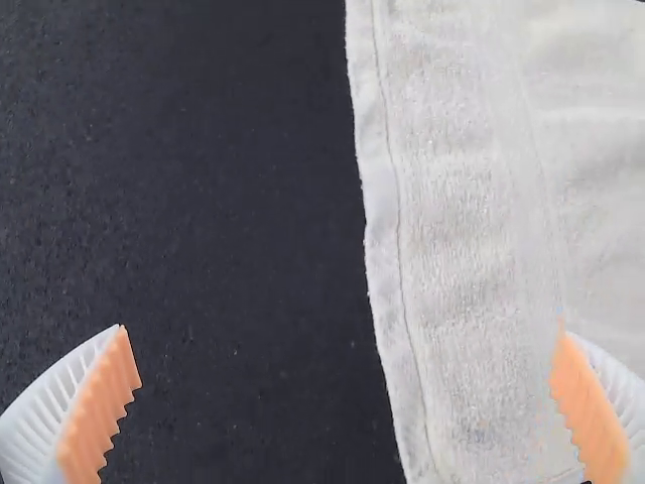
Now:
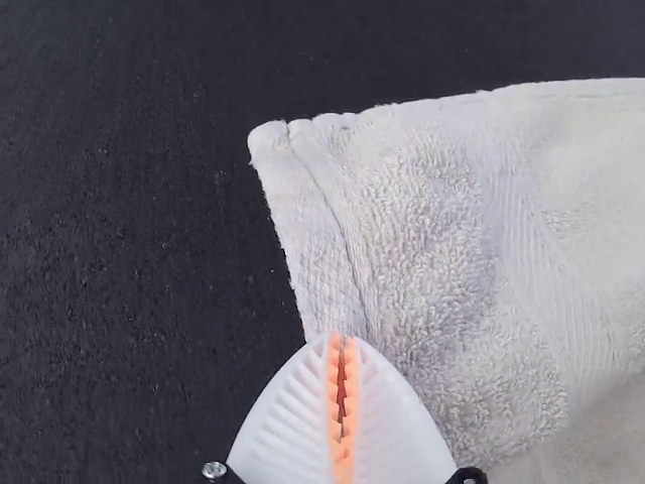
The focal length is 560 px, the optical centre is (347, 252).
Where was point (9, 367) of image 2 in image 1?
[137, 168]
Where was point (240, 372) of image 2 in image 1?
[329, 189]
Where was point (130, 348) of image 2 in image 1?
[247, 162]
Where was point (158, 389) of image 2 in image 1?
[263, 193]
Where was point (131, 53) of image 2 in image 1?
out of view
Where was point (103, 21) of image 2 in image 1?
out of view
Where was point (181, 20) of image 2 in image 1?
out of view
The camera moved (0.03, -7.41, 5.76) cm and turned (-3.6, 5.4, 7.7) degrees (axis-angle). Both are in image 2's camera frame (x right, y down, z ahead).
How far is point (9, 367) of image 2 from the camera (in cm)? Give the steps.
Match in image 1: (137, 168)
Lens distortion: too large to triangulate
Depth ≈ 15.0 cm
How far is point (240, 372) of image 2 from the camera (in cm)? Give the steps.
Match in image 1: (329, 189)
Lens distortion: small
Without the rotation = (329, 189) rotated by (3.6, -5.4, -7.7) degrees = (265, 159)
Parallax in y = 159 - 372 = -213 px
Pixels from centre = 159 - 252 = -93 px
Depth = (focal length * move down - pixels from centre * move ahead) / parallax = (560 * (-7.41) - (-93) * 5.76) / (-213) = (-4149.6 - (-535.68)) / (-213) = -3613.92 / (-213) = 17.0 cm
